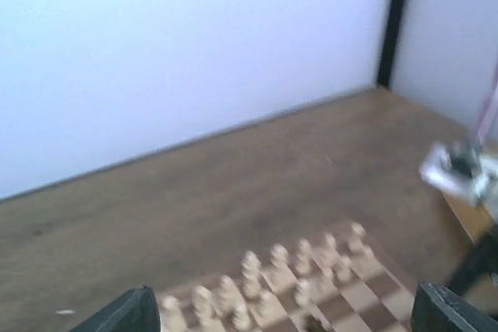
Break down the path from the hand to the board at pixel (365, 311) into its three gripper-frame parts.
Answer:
80 mm to the right, 230 mm down and 228 mm forward to get there.
